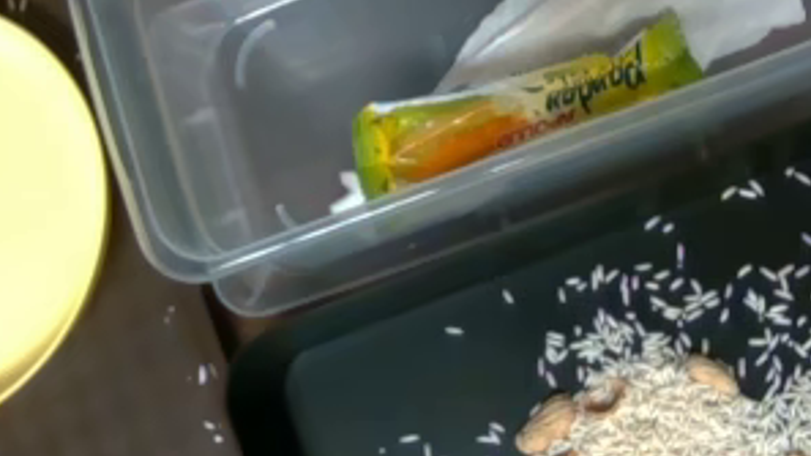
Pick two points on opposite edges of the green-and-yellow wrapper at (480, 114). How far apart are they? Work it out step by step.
Actual span ≈ 13.2 cm
Endpoints: (355, 156), (686, 45)
Apparent span = √((686 − 355)² + (156 − 45)²) = 349 px
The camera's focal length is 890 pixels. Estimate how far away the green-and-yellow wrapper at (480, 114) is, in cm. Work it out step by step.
Depth = focal length × actual span / apparent span = 890 × 13.2 / 349 = 33.7 cm
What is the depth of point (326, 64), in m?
0.375
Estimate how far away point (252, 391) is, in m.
0.356
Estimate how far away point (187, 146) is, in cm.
33.2
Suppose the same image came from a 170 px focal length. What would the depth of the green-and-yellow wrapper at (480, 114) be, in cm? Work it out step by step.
Depth = focal length × actual span / apparent span = 170 × 13.2 / 349 = 6.4 cm
